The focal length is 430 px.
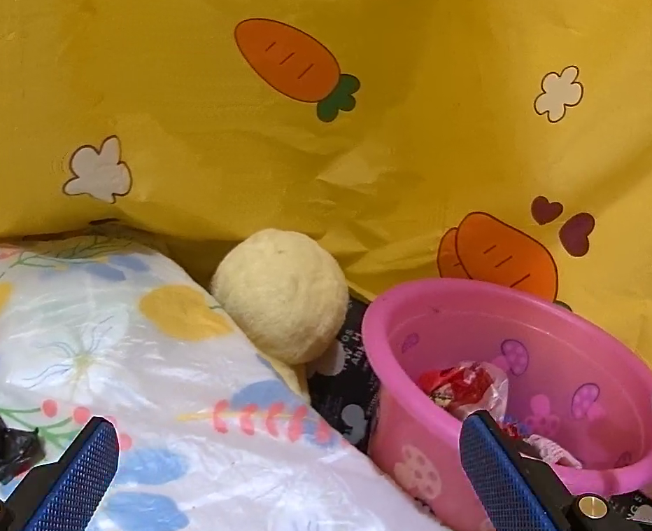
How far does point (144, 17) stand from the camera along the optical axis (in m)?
0.317

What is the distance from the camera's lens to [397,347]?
324mm

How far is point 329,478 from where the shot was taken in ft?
0.743

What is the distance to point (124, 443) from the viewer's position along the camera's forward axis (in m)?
0.211

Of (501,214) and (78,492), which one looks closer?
(78,492)

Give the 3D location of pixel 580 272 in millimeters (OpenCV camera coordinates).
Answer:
(291, 1, 423)

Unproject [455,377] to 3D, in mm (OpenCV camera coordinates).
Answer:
(108, 90, 333)

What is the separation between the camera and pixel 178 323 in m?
0.317

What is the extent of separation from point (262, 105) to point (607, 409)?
18.33 inches

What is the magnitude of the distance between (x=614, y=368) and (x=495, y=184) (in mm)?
243

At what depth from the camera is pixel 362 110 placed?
1.701ft

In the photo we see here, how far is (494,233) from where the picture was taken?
0.461m

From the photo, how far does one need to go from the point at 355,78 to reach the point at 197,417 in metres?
0.423

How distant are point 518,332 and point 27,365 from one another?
15.94 inches

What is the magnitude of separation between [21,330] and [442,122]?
0.503 m

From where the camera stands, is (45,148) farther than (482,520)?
Yes

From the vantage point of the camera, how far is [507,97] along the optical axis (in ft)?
1.431

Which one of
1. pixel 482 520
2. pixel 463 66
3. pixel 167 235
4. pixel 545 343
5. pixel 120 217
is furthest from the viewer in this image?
pixel 463 66

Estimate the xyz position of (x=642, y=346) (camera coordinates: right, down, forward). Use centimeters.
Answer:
(35.5, 7.9, 37.1)

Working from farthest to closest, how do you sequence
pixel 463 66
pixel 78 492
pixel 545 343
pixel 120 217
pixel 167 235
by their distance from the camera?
pixel 463 66, pixel 167 235, pixel 120 217, pixel 545 343, pixel 78 492

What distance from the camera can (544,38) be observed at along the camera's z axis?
0.388 m

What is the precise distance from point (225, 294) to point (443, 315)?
0.674 feet

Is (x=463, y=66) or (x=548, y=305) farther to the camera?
(x=463, y=66)
